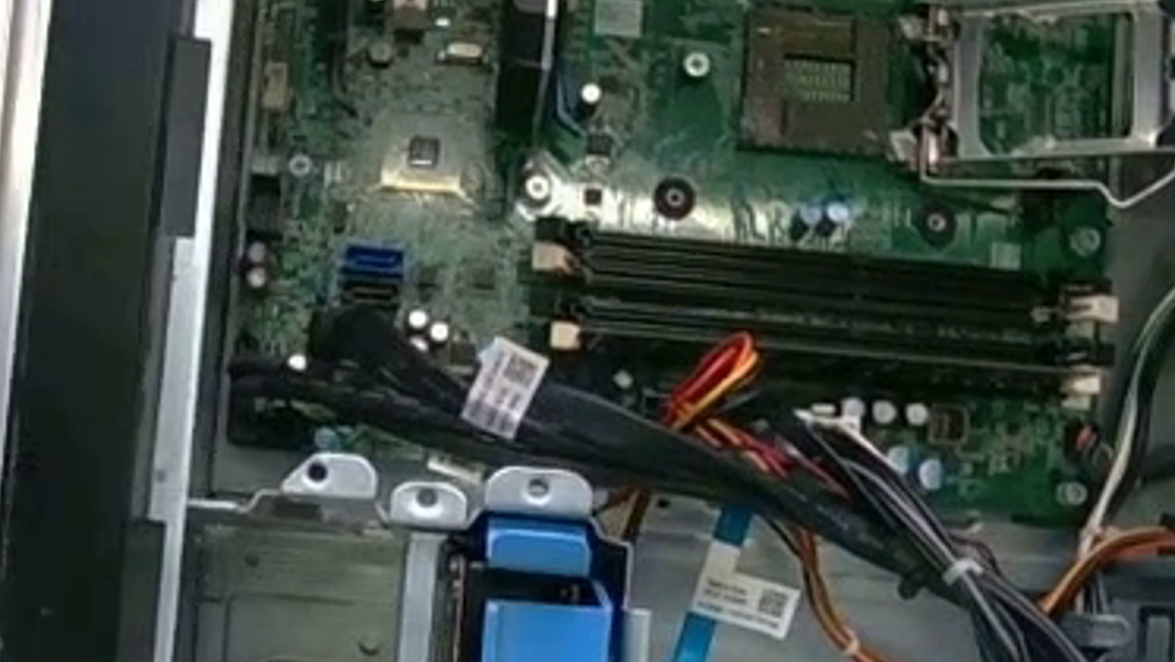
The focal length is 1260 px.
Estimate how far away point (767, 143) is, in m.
0.351
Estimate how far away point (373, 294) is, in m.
0.343
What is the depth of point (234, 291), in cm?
34.5
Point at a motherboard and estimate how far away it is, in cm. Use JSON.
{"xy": [675, 36], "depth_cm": 35.4}
